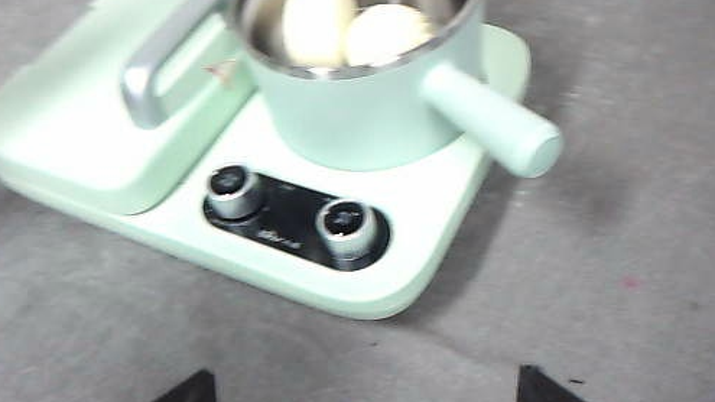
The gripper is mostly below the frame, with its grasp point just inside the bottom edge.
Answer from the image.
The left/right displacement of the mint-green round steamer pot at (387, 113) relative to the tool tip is 1.5 cm to the right.
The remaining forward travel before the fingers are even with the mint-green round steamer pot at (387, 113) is 27.9 cm.
